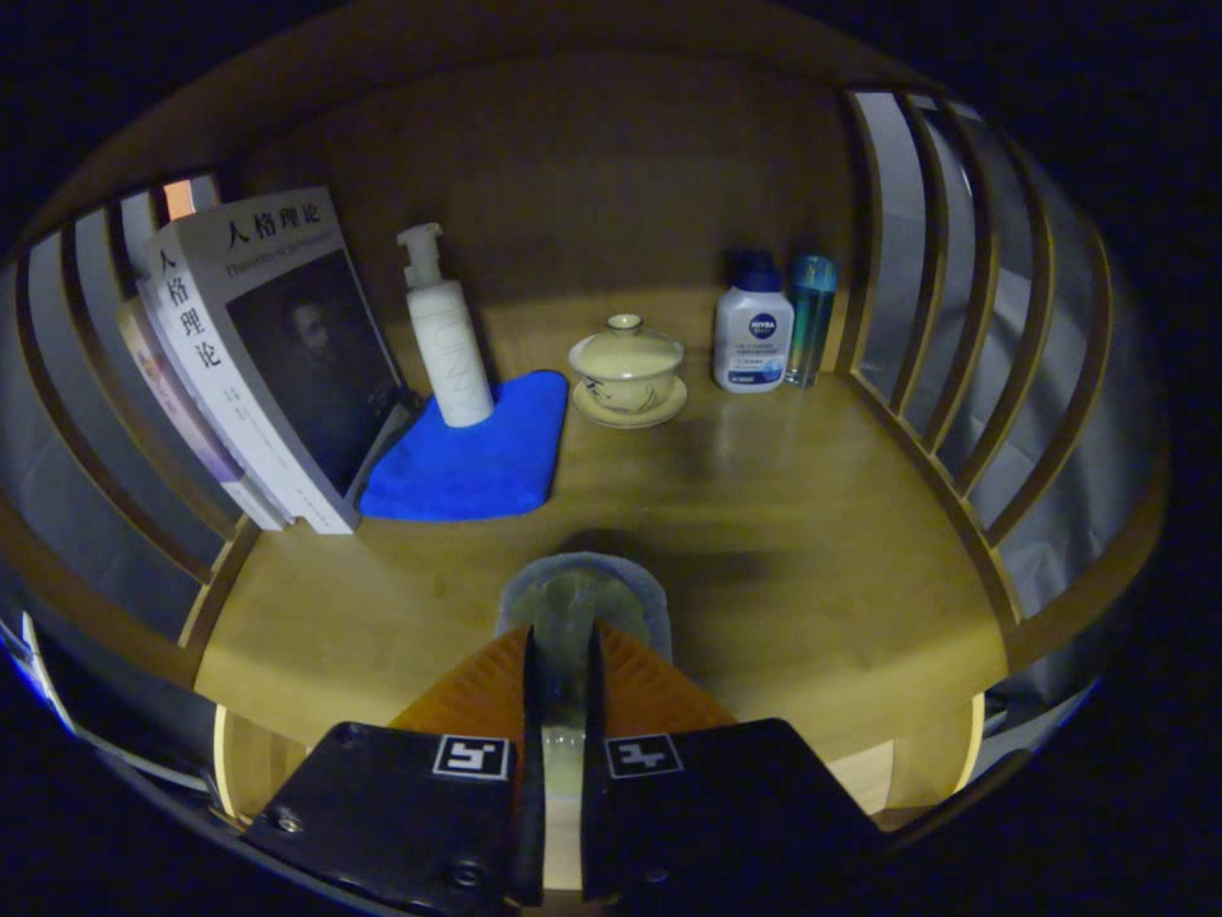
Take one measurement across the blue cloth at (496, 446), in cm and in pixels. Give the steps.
Real size ≈ 12.7 cm
Edges: (380, 459), (559, 439)
Apparent size = √((559 - 380)² + (459 - 439)²) = 180 px
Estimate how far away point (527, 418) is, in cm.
30.1
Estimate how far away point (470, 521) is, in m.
0.252
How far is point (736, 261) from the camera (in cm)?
26.3
